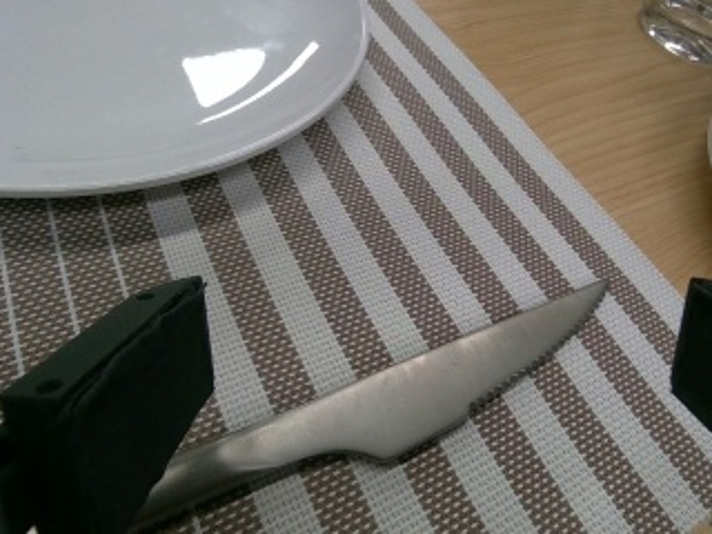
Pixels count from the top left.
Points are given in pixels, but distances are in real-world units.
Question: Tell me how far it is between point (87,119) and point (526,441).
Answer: roughly 16.7 cm

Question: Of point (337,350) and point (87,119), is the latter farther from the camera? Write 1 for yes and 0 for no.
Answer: 1

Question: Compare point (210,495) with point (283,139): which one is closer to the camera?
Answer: point (210,495)

